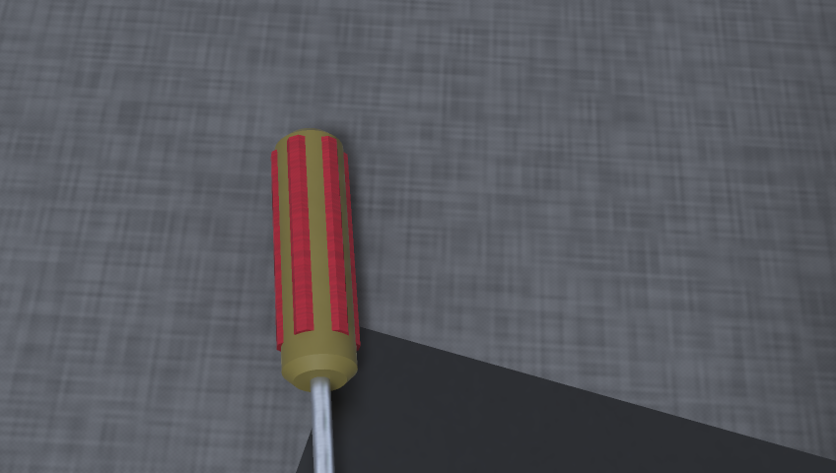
From the viewpoint of this photo, pixel (x=302, y=270) is 36 cm away.
Comparing pixel (x=250, y=54) and the screwdriver at (x=314, y=275), the smaller distance from the camera belongs to the screwdriver at (x=314, y=275).
Pixel (x=830, y=211) appears at a camera distance of 40 cm.
The range from the camera to pixel (x=770, y=22) is 44 cm.
Pixel (x=322, y=341) appears at a camera distance of 35 cm.
